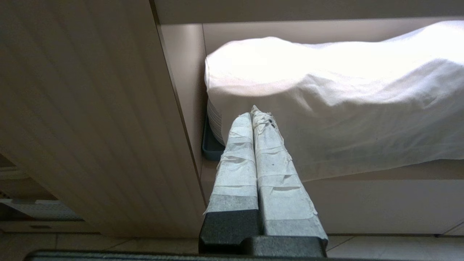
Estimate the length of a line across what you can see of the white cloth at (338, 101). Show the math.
Actual span ≈ 33.1 cm
Opposite edges: (333, 43), (345, 174)
Span in the image = √((345 − 333)² + (174 − 43)²) = 132 px
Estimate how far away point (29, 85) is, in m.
0.340
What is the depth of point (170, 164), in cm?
49.6
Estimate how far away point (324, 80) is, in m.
0.489
